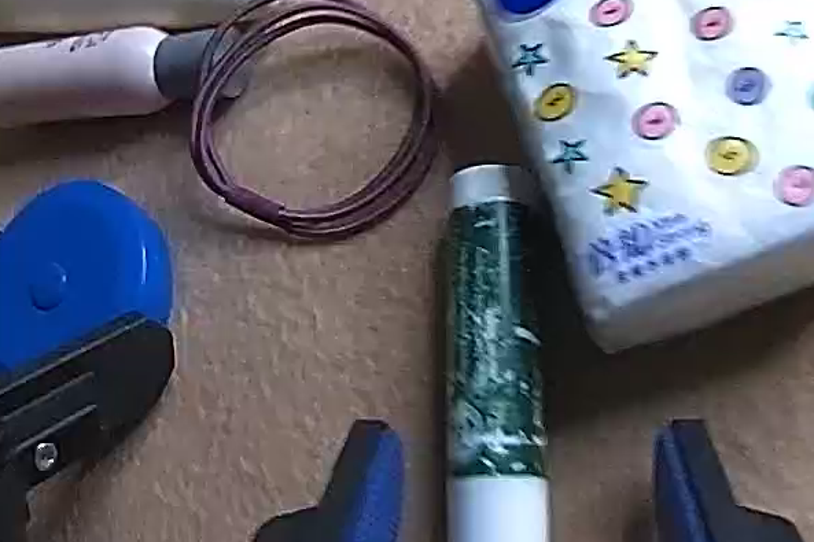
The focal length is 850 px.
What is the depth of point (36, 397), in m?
0.124
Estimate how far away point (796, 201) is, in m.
0.116
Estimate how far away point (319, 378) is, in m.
0.151
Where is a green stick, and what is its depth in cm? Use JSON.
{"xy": [497, 360], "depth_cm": 13.1}
